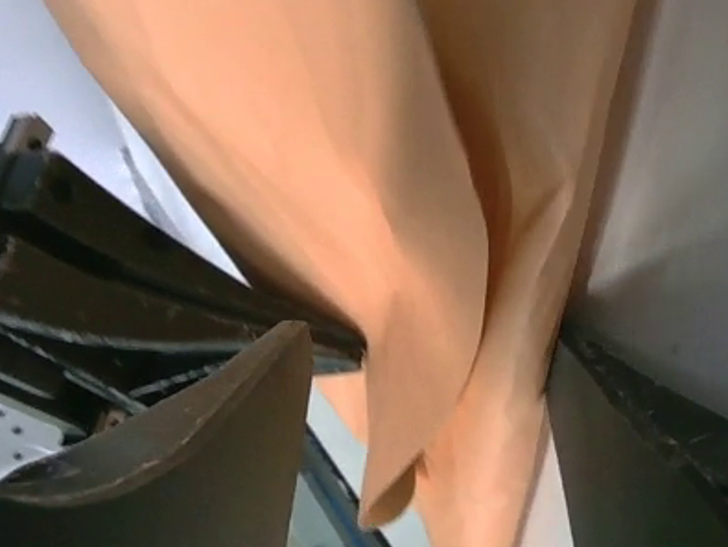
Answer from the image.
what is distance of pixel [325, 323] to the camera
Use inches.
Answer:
10.2 inches.
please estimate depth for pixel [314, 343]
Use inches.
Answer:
10.1 inches.
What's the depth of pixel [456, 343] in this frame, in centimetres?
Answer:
16.7 centimetres.
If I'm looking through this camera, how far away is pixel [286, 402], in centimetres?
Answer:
12.8 centimetres.
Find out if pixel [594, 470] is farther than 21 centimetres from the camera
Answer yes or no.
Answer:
No.
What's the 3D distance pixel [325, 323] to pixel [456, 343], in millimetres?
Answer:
97 millimetres.
